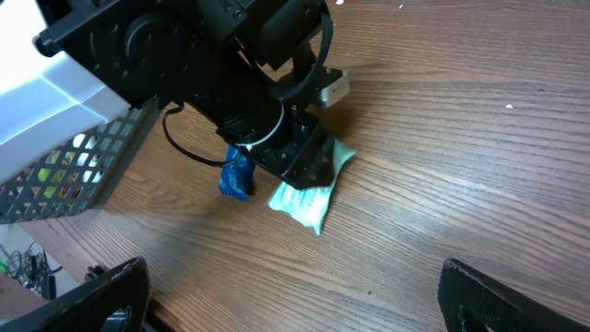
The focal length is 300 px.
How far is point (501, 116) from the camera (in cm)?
32.5
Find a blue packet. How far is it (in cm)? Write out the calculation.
Position in the image: (235, 175)
Opposite edges: (222, 169), (252, 177)
Apparent size = √((252 - 222)² + (177 - 169)²) = 31 px
Actual size ≈ 4.5 cm
Depth = focal length · actual size / apparent size = 300 · 4.5 / 31 = 43.5 cm
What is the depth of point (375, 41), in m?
0.405
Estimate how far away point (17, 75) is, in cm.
14.1
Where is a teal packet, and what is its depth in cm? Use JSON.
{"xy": [309, 198], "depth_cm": 39.0}
